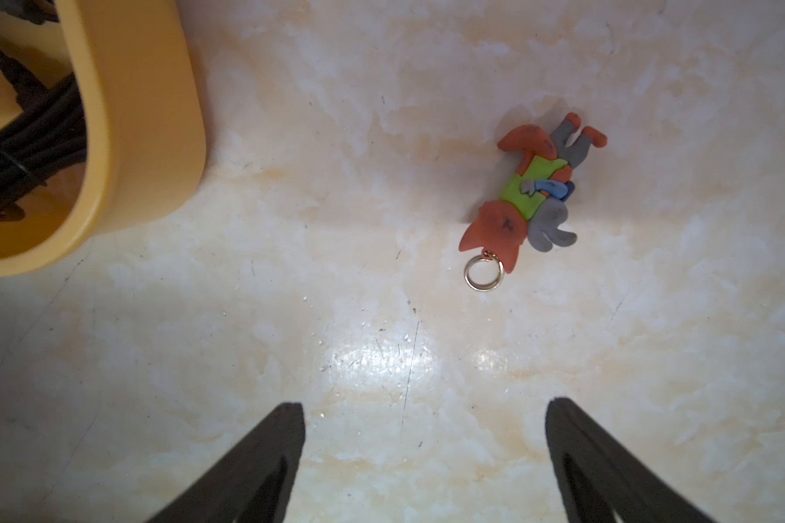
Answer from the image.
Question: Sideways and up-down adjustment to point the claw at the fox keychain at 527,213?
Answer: 5.2 cm to the right / 4.2 cm up

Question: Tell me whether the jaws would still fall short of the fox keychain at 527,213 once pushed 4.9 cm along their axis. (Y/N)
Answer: Y

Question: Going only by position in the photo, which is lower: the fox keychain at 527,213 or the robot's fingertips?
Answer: the robot's fingertips

